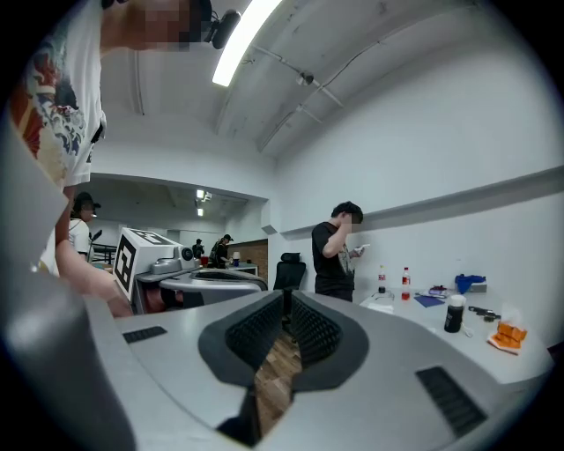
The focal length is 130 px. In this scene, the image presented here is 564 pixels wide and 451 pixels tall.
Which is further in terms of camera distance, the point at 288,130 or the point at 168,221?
the point at 168,221

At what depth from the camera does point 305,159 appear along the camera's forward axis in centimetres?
191.9

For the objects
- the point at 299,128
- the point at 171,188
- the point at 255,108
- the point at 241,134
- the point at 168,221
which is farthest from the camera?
the point at 168,221

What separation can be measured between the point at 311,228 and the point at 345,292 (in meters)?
1.060

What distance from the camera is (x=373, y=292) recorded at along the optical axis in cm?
111.5

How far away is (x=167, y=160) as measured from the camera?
1.506 m

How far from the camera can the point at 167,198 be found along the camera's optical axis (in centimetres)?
473.3

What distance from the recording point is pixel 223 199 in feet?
15.383

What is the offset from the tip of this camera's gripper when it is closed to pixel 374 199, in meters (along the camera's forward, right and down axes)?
(0.980, 0.862, -0.313)

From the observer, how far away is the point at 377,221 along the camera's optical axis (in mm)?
1169

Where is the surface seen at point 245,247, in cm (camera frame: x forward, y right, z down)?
(427.9, -122.6, 65.7)

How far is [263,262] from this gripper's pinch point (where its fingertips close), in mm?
3192

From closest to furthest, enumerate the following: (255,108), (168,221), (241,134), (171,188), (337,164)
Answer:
1. (337,164)
2. (255,108)
3. (241,134)
4. (171,188)
5. (168,221)

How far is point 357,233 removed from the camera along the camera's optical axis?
1.349 m

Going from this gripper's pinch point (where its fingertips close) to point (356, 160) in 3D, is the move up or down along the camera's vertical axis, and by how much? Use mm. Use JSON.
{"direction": "up", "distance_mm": 770}

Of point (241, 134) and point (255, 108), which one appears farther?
point (241, 134)

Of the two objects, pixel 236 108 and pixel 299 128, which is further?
pixel 299 128

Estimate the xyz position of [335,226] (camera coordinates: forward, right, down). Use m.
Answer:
(1.104, 0.456, -0.004)

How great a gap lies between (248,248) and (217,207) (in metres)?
2.798

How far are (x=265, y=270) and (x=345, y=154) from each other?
2.788 meters

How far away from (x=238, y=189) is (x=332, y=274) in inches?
76.03

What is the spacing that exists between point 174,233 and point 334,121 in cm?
668.1

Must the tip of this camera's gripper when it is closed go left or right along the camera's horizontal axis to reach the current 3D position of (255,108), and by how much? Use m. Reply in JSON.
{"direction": "left", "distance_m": 0.424}

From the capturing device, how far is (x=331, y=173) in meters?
1.511

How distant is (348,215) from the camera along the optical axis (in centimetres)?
105.1

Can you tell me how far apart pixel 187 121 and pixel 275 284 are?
10.309 feet

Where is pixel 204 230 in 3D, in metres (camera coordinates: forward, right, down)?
(5.464, -3.475, 0.138)
